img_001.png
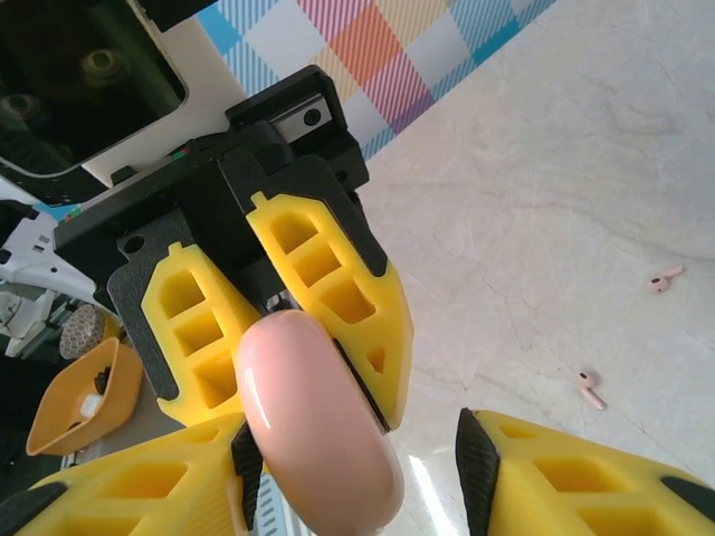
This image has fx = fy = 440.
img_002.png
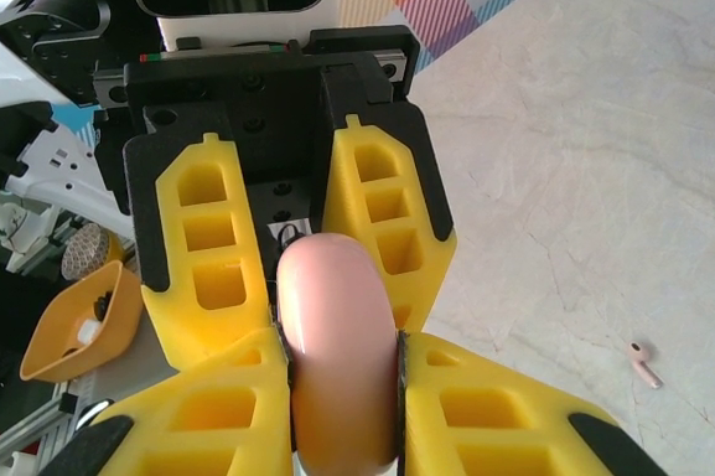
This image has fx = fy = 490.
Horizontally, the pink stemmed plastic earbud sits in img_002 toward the right.
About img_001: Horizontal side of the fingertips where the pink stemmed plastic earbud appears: right
